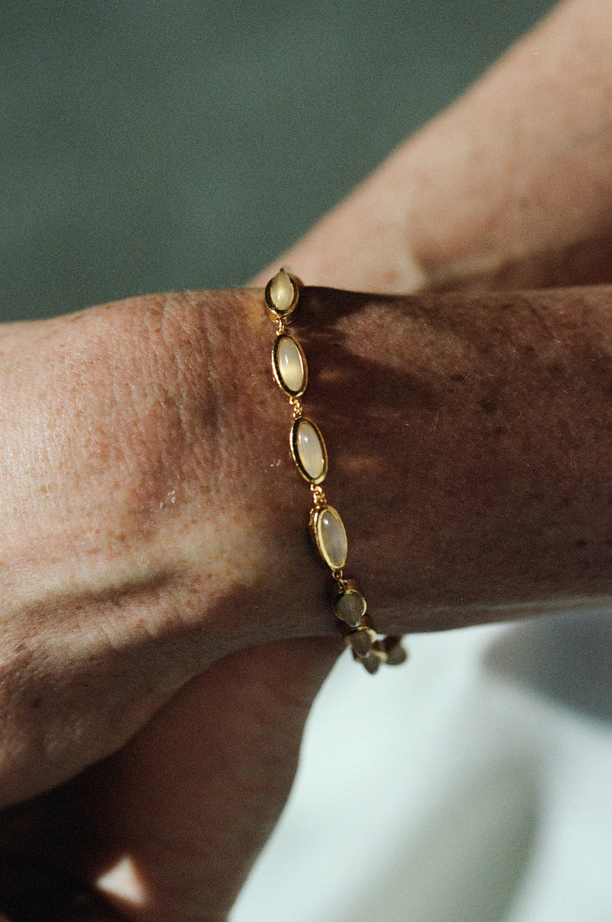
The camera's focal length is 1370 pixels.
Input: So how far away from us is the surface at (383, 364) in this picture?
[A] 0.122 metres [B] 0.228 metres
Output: [B] 0.228 metres
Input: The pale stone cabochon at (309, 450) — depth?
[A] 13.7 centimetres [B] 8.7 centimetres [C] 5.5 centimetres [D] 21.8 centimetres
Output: [D] 21.8 centimetres
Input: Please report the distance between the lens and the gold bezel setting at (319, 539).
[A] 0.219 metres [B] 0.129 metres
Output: [A] 0.219 metres
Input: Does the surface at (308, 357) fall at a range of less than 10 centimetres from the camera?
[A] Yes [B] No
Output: [B] No
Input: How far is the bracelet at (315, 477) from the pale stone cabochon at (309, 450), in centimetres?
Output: 0.4 centimetres
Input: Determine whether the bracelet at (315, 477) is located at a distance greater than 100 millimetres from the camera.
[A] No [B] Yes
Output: [B] Yes
